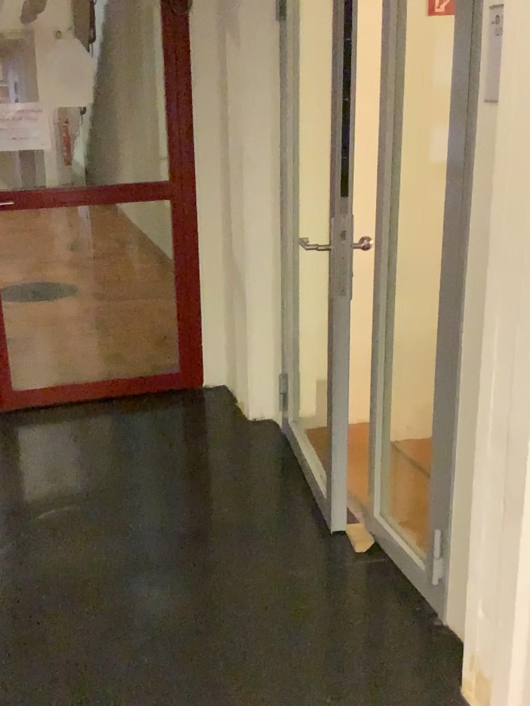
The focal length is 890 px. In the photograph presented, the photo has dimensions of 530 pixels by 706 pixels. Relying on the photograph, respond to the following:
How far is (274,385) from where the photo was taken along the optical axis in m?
4.19

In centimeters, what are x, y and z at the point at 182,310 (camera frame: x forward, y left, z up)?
(457, 43, 22)

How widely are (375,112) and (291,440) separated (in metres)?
1.66

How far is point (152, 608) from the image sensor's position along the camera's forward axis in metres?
2.79

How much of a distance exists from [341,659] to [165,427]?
1916 millimetres

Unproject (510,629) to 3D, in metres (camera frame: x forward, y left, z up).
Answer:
(2.10, -0.57, -0.65)

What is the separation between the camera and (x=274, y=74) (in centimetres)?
368

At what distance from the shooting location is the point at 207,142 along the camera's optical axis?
4.35 meters

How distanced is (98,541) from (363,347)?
1.18m

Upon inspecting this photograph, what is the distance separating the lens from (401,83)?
2.87 m

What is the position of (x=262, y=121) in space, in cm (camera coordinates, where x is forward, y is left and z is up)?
(393, 1, 101)

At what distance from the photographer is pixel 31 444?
4.07 m

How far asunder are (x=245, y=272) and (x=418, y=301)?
136 cm

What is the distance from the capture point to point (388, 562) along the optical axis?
9.98 feet

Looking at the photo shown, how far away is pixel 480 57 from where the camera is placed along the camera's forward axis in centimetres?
216

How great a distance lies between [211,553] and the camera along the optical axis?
3120 mm
